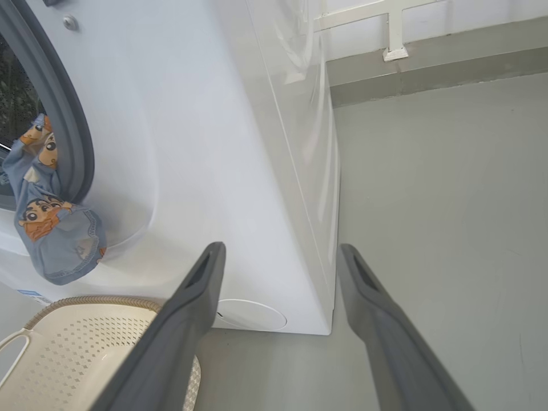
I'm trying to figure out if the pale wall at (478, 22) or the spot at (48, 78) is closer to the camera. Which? The spot at (48, 78).
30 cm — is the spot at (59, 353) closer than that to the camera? Nope.
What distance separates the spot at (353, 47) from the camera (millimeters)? 875 mm.
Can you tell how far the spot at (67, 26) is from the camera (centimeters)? 15.7 cm.
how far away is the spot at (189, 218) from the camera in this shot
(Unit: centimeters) 24.3 cm.
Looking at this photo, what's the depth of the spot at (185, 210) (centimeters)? 23.7 cm.
